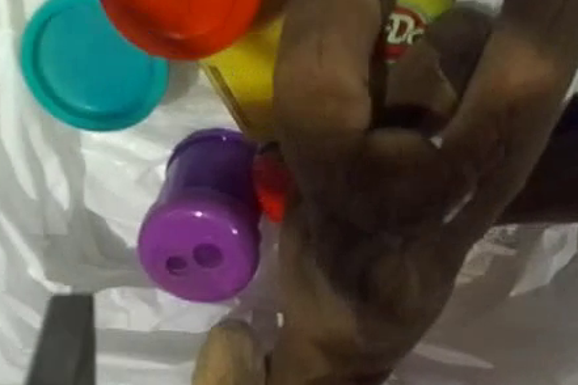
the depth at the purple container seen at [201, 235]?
Estimated at 13.7 in.
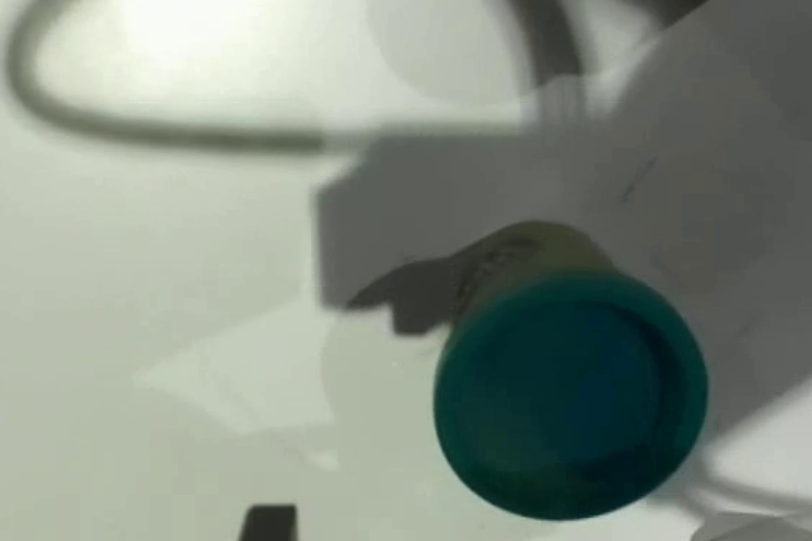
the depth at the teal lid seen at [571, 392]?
Estimated at 7.8 in.
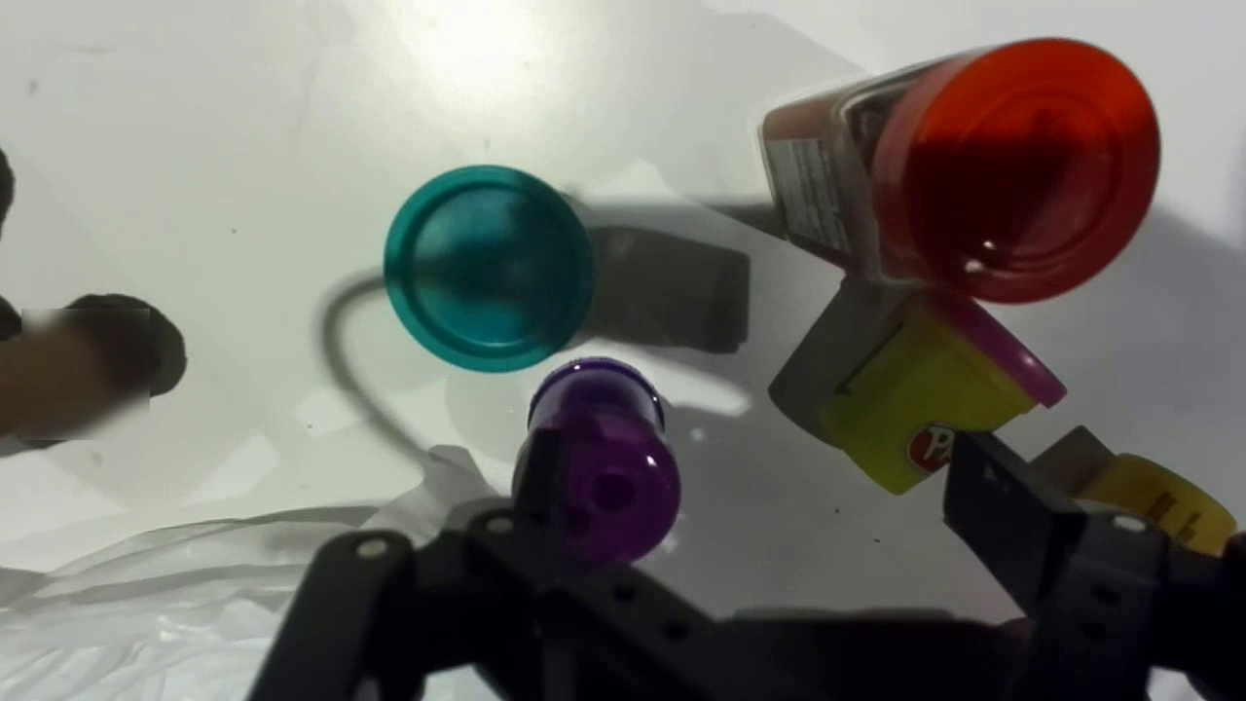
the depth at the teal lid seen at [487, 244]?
Estimated at 6.9 in.
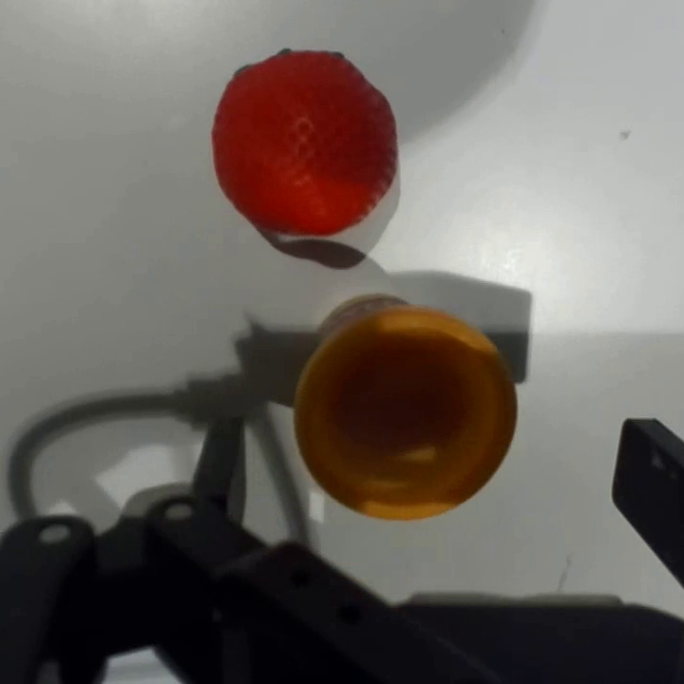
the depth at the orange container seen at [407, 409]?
Estimated at 6.7 in.
